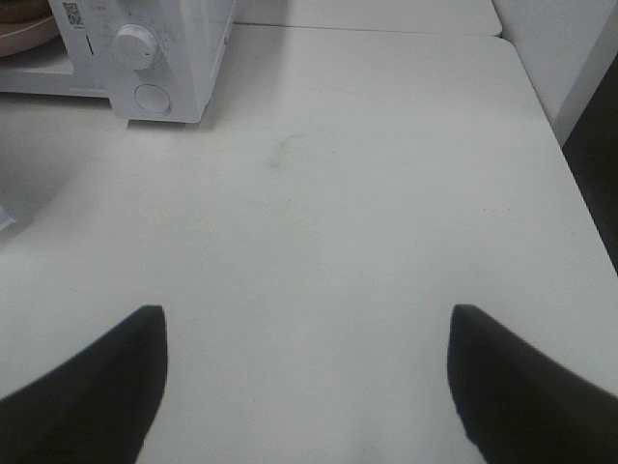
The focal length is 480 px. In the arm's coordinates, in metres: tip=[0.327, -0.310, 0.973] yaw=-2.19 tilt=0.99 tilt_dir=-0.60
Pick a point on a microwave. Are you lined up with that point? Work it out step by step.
Microwave: at (165, 48)
Where the gripper would land if it went straight down: below the image
Error right in the image ≈ -0.133 m
Error up in the image ≈ 0.347 m
Image right, in the arm's axes = (cos(yaw), sin(yaw)) = (cos(-2.19), sin(-2.19)) = (-0.580, -0.814)
Image up, in the arm's axes = (-sin(yaw), cos(yaw)) = (0.814, -0.580)
Move = error right · image right + error up · image up = -0.133 · (-0.580, -0.814) + 0.347 · (0.814, -0.580) = (0.360, -0.093) m
Goal = tip + move = (0.327, -0.310) + (0.360, -0.093) = (0.687, -0.403) m
Length of the move = √(0.360² + (-0.093)²) = 0.372 m
Lined up (within 0.02 m)? 0.372 ≥ 0.02, so no
